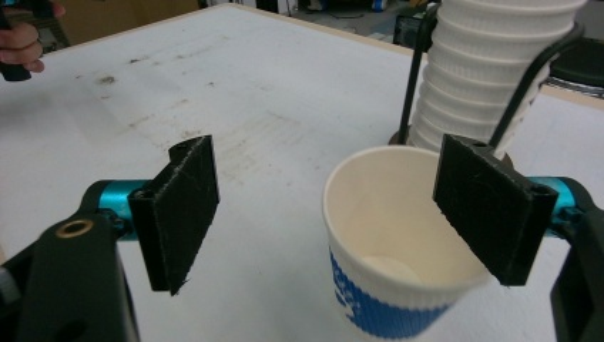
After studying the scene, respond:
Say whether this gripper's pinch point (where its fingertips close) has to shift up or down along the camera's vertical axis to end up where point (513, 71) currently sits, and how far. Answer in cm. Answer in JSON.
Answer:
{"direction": "up", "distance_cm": 6.6}

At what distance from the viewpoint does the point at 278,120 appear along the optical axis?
348 millimetres

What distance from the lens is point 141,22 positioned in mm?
1743

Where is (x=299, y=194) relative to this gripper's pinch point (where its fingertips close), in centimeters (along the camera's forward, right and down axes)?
(15.2, -1.1, 1.4)

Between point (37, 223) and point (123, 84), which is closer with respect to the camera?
point (37, 223)

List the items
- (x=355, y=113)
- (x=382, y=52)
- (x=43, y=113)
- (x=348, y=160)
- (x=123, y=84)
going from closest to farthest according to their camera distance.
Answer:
(x=348, y=160)
(x=355, y=113)
(x=43, y=113)
(x=123, y=84)
(x=382, y=52)

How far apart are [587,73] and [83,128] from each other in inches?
46.83

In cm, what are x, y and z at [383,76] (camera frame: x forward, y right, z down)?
(41.8, 11.0, -12.7)

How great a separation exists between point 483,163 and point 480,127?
155 millimetres

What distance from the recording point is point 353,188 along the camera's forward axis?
6.58 inches

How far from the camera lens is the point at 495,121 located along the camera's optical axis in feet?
0.692

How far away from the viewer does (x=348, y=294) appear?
149 millimetres

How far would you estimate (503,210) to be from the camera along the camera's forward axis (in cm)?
7.6

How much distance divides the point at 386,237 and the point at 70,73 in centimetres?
52.2

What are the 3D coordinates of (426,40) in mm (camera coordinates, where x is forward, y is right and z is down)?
(212, 85, -89)

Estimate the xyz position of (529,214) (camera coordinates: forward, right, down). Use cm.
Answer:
(6.8, 5.0, 1.0)

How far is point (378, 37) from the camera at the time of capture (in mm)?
1851

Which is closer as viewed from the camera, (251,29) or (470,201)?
(470,201)

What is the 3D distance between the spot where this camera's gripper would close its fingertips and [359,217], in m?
0.078

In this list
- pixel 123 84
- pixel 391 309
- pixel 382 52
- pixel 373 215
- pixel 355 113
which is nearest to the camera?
pixel 391 309

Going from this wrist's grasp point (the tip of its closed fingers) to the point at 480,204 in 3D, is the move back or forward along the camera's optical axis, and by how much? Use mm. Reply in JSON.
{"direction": "back", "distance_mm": 28}

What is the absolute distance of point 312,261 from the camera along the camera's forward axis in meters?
0.217

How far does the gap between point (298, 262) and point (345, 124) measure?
17.5 cm

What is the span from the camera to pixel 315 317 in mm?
189

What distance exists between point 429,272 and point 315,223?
8.7 centimetres

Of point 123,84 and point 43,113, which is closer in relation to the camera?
point 43,113

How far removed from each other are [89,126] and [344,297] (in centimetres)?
35.2
